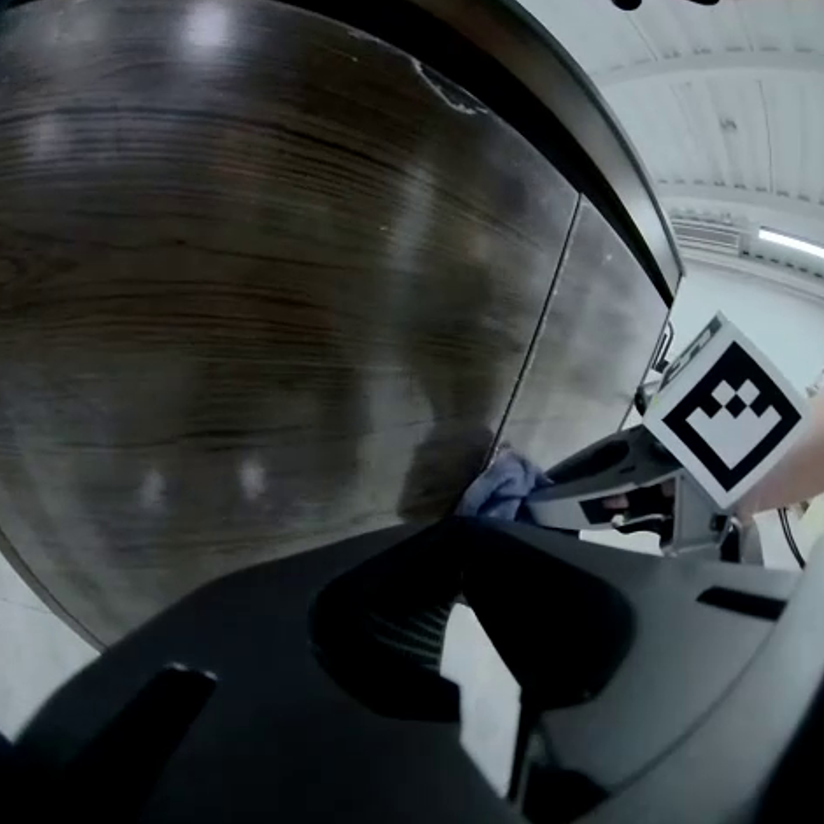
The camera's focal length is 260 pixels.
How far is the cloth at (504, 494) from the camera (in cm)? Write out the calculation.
True size ≈ 4.1 cm
Edge pixels: (480, 475), (519, 507)
Size in the image = √((519 - 480)² + (507 - 475)²) = 50 px
Distance from the camera = focal length × true size / size in the image = 260 × 4.1 / 50 = 21.3 cm
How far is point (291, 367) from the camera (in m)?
0.11
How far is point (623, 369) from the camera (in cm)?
35.7
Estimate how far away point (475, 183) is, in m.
0.12
